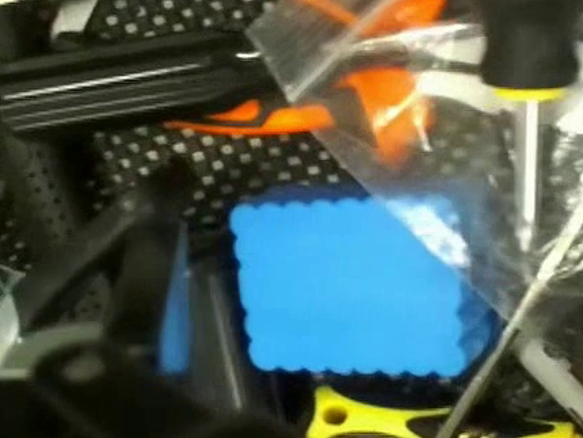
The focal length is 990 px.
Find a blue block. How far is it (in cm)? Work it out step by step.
Pixel: (361, 284)
Edges: (235, 277), (471, 287)
Size in pixels = sqrt((471 - 235)**2 + (287 - 277)**2) = 236 px
Real size ~ 6.1 cm
Depth = focal length * real size / size in pixels = 990 * 6.1 / 236 = 25.6 cm
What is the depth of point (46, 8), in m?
0.283
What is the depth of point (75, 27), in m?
0.282
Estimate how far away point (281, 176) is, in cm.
27.5
